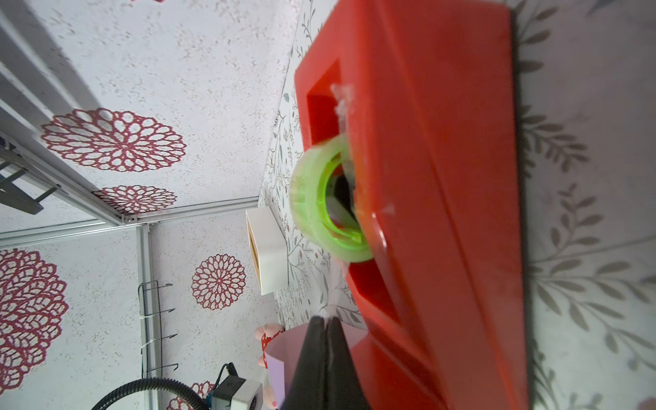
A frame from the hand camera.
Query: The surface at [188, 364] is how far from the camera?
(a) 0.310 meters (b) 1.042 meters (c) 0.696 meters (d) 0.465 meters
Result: c
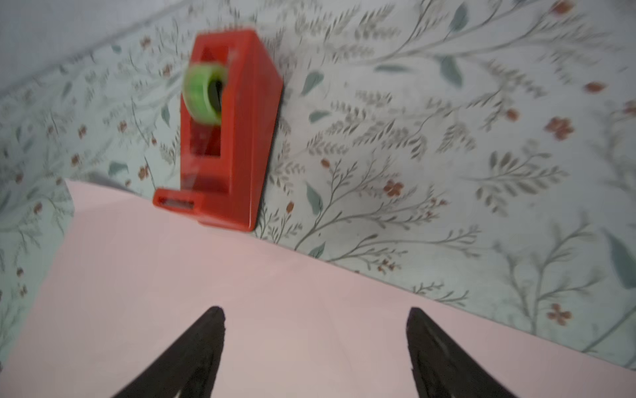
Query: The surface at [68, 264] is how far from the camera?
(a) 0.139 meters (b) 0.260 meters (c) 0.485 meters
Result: b
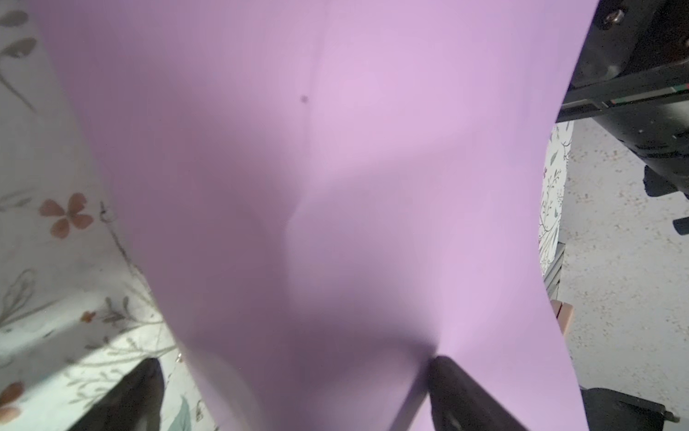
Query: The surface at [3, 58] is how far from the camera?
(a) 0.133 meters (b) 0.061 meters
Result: b
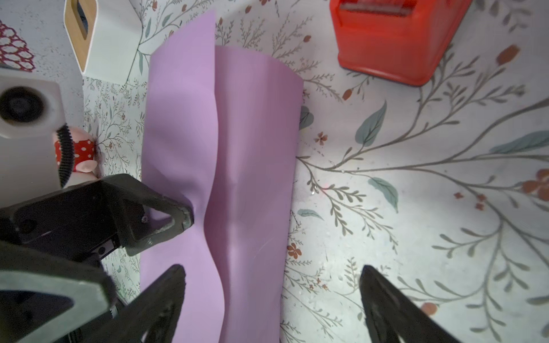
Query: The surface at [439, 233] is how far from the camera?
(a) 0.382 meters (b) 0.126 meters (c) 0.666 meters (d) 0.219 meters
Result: b
